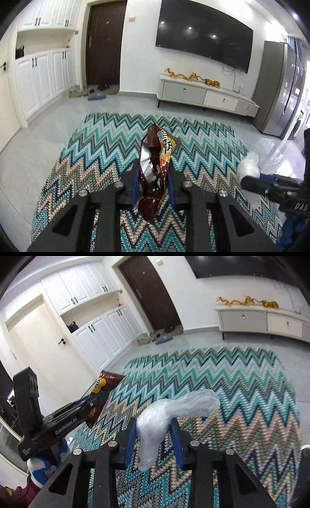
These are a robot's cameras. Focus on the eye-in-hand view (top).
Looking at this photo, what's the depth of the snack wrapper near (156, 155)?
5.0 in

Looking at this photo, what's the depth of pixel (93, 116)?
15.5 in

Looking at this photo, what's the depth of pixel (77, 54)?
63.3 in

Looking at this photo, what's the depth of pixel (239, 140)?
14.6 in

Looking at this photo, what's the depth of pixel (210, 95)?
57.6 in

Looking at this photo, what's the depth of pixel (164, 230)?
5.7 in

